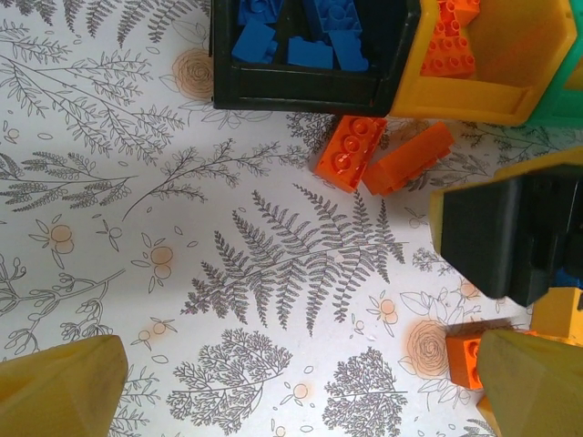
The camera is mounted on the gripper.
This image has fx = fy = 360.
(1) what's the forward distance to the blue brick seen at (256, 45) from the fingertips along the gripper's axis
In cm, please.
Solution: 18.2
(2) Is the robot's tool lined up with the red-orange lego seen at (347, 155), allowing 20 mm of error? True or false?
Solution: false
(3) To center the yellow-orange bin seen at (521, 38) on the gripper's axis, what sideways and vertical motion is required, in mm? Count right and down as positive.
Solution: [173, -79]
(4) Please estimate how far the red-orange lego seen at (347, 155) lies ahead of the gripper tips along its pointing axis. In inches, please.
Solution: 7.0
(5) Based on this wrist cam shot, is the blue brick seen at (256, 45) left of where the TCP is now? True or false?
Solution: true
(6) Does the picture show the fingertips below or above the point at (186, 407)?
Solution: above
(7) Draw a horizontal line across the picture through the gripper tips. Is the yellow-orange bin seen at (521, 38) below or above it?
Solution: above
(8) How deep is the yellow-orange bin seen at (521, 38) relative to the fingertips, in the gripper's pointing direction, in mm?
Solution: 237
